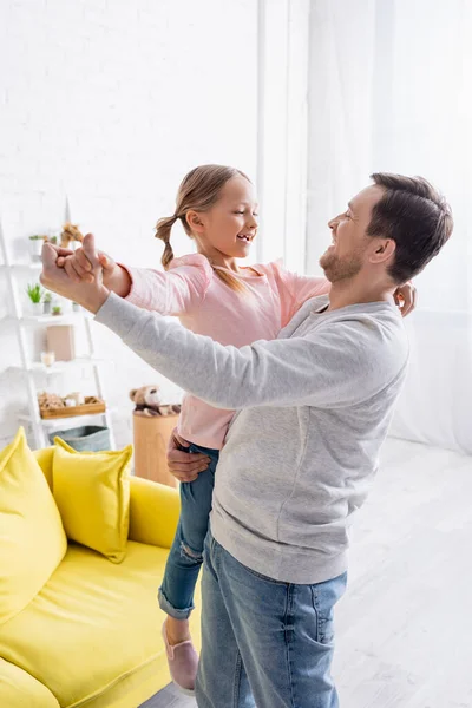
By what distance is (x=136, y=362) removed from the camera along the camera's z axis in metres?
4.25

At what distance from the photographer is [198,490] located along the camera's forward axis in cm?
145

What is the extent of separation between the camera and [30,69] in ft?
11.6

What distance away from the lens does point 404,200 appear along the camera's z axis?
1091mm

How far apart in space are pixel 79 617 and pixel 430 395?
336cm

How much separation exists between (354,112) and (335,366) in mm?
4196

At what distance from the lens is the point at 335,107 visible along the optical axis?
4879 mm

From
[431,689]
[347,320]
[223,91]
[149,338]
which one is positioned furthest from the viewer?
[223,91]

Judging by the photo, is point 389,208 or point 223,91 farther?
point 223,91

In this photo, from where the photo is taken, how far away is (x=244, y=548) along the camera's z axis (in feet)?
3.79

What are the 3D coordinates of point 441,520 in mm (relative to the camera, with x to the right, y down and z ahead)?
(993, 805, 3350)

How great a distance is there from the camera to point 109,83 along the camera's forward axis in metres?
3.91

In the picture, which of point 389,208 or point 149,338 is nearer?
point 149,338

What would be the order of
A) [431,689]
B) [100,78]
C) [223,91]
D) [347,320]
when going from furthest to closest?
[223,91] > [100,78] > [431,689] > [347,320]

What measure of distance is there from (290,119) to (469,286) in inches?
68.1

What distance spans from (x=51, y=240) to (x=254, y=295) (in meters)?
2.42

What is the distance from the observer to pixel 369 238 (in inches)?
43.8

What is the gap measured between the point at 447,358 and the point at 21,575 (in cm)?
341

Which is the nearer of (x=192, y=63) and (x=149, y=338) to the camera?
(x=149, y=338)

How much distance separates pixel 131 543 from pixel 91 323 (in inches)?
75.7

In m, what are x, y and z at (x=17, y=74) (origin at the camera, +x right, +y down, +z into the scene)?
(-1.10, -1.40, 3.48)

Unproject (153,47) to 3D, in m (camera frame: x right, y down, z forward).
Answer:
(-0.49, -1.81, 4.11)

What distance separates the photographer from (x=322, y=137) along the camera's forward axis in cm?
504
